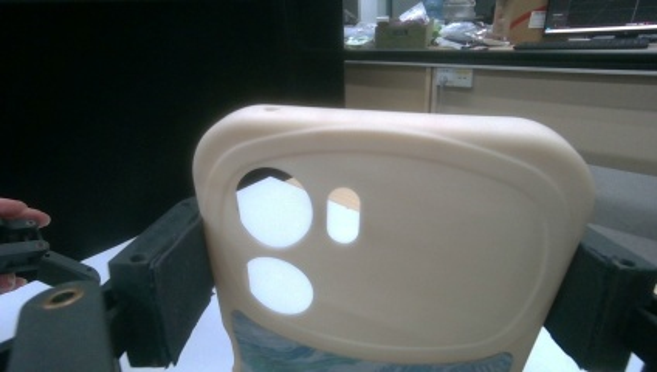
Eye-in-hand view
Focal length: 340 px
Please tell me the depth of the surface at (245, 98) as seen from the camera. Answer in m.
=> 1.346 m
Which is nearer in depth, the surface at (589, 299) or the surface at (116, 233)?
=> the surface at (589, 299)
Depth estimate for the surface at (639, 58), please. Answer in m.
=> 0.765 m
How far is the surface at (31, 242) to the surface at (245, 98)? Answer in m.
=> 1.186 m
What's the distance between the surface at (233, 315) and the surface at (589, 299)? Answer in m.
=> 0.082 m
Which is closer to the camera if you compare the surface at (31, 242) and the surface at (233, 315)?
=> the surface at (233, 315)
